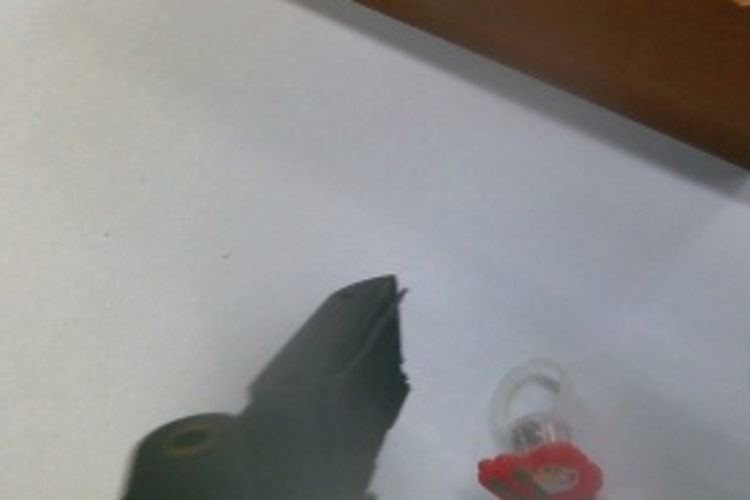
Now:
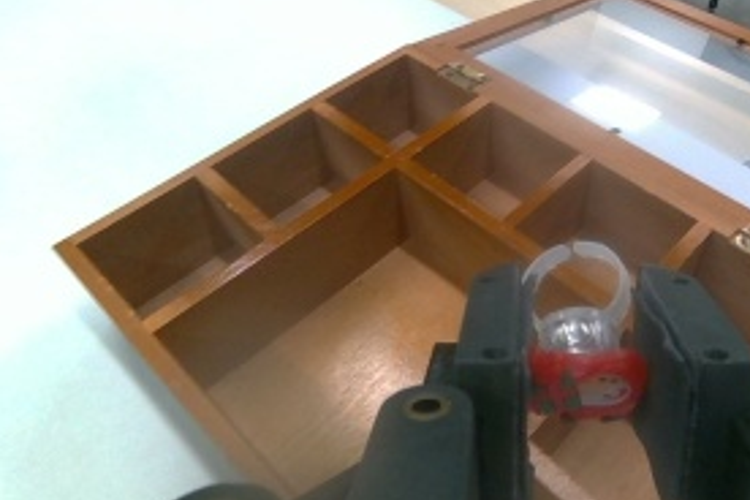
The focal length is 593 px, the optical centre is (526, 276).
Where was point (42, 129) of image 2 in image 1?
out of view
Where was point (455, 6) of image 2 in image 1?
out of view
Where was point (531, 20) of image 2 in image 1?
out of view
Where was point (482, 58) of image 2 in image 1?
out of view
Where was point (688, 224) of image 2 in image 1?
out of view
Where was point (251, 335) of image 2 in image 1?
out of view
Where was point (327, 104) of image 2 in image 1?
out of view
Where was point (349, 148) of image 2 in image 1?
out of view
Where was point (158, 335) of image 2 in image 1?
out of view
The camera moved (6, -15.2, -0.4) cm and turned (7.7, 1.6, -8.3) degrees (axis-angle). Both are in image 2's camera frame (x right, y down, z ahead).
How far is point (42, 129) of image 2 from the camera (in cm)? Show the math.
Same point in image 1: out of view, so can't triangulate
Depth by eye: about 35.4 cm
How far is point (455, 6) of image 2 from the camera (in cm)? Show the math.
Same point in image 1: out of view, so can't triangulate
Depth by eye: about 47.1 cm
